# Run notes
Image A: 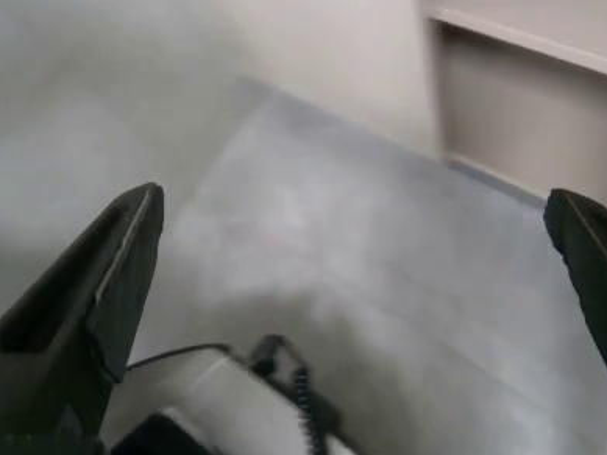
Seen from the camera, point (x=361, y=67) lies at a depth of 65.1 centimeters.
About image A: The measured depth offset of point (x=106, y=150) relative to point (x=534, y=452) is 12.9 centimeters.
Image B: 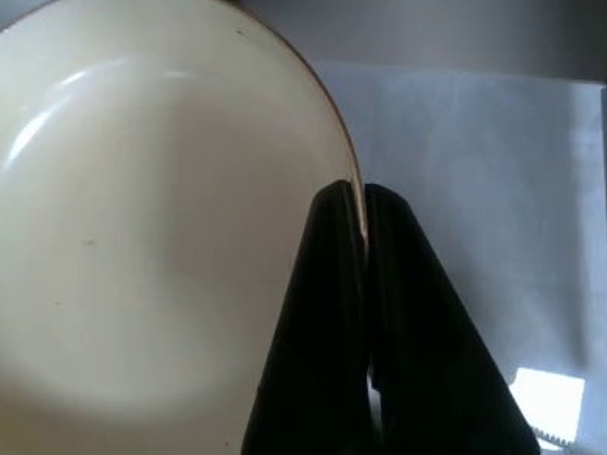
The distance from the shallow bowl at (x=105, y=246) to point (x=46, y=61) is 6.5 centimeters.
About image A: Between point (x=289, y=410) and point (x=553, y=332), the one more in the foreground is point (x=289, y=410).
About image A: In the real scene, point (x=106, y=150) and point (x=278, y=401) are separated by 51.7 centimeters, point to point.
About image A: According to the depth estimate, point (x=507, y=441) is 72.4 centimeters from the camera.
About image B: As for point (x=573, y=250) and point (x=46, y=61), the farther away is point (x=573, y=250).
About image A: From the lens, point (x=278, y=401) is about 54.2 centimeters away.
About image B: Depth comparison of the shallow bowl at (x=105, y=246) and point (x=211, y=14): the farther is the shallow bowl at (x=105, y=246).
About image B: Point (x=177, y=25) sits 16.2 centimeters from the camera.
